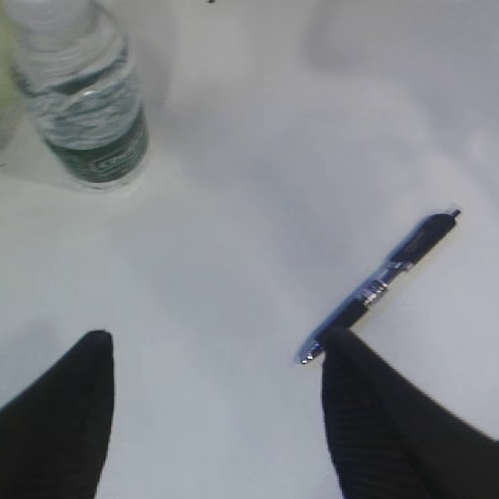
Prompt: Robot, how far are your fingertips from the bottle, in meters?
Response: 0.157 meters

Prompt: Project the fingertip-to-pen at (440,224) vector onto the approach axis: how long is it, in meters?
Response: 0.218 meters

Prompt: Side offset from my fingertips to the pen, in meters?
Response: 0.148 meters right

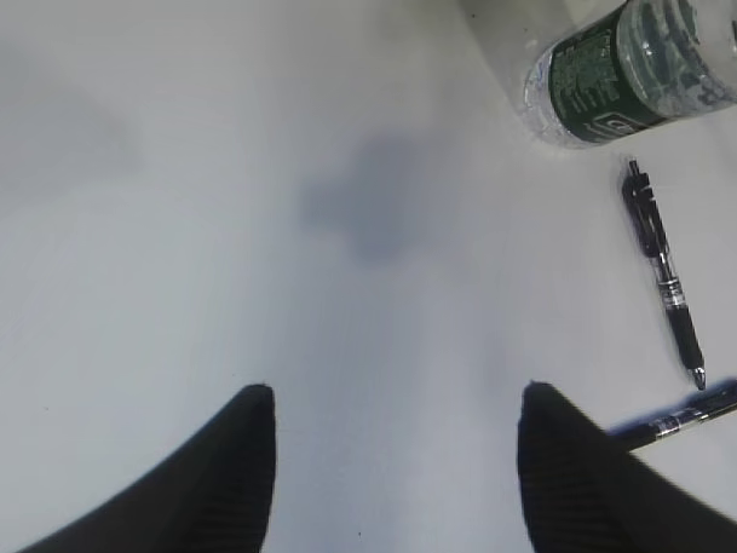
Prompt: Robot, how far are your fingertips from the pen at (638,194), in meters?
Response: 0.283 meters

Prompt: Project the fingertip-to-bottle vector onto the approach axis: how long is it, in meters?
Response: 0.160 meters

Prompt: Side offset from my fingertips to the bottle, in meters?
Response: 0.108 meters right

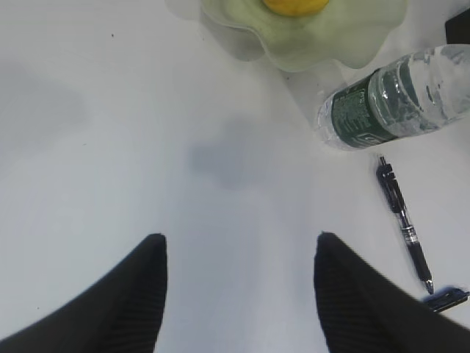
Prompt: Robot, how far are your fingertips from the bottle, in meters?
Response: 0.197 meters

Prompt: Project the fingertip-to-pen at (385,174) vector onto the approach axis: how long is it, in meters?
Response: 0.238 meters

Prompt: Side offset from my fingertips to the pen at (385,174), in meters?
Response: 0.148 meters right

